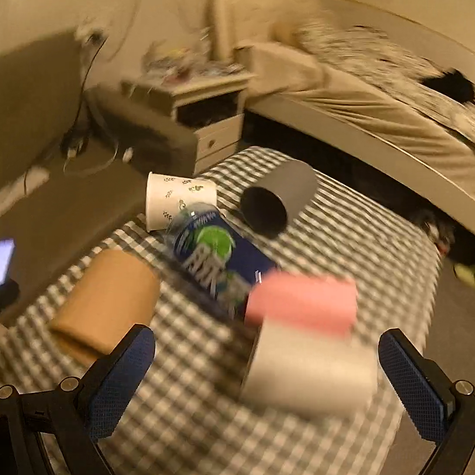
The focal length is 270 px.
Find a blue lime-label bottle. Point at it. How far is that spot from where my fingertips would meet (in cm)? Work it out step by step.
Where the fingertips would meet: pixel (269, 324), depth ≈ 12.9 cm
Blue lime-label bottle: pixel (211, 251), depth ≈ 23.5 cm
Ahead = object depth - fingertip depth = 23.5 - 12.9 = 10.6 cm
Right of the fingertips ≈ -5.1 cm
Down from the fingertips ≈ -3.6 cm
Total distance = √(ahead² + right² + down²) = √(10.6² + (-5.1)² + (-3.6)²) = 12.3 cm
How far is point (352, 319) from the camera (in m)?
0.220
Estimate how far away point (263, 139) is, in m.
1.493
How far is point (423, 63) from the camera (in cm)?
116.1
